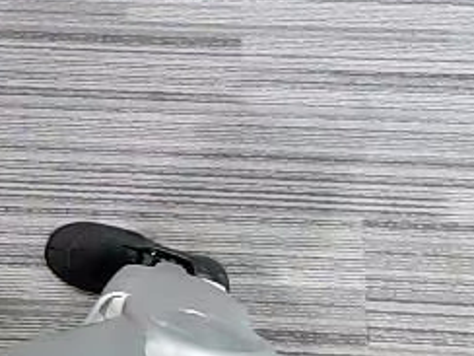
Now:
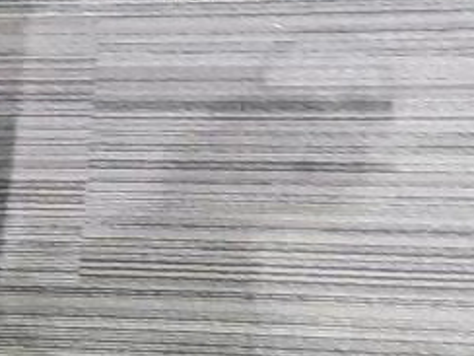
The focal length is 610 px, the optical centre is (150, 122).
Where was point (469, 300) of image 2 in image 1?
[292, 218]
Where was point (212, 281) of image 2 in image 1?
[58, 197]
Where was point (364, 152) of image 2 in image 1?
[210, 83]
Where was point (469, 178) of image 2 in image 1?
[302, 109]
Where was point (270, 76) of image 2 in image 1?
[131, 10]
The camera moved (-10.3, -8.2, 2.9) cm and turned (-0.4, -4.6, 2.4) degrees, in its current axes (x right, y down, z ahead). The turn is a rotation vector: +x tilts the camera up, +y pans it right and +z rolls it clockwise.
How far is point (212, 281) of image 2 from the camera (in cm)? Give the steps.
In image 1: (58, 197)
Lens distortion: small
Without the rotation = (58, 197) rotated by (0.4, 4.6, -2.4) degrees = (111, 195)
Disparity in x = 111 − 212 = -101 px
Pixels from centre = 111 − 150 = -39 px
Depth = (focal length × move right − pixels from centre × move ahead) ÷ disparity = (610 × (-10.3) − (-39) × 2.9) ÷ (-101) = (-6283 − (-113.1)) ÷ (-101) = -6169.9 ÷ (-101) = 61.1 cm
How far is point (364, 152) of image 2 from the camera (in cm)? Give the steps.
In image 1: (210, 83)
Lens distortion: small
Without the rotation = (210, 83) rotated by (0.4, 4.6, -2.4) degrees = (258, 75)
Disparity in x = 258 − 364 = -106 px
Pixels from centre = 258 − 150 = 108 px
Depth = (focal length × move right − pixels from centre × move ahead) ÷ disparity = (610 × (-10.3) − 108 × 2.9) ÷ (-106) = (-6283 − 313.2) ÷ (-106) = -6596.2 ÷ (-106) = 62.2 cm
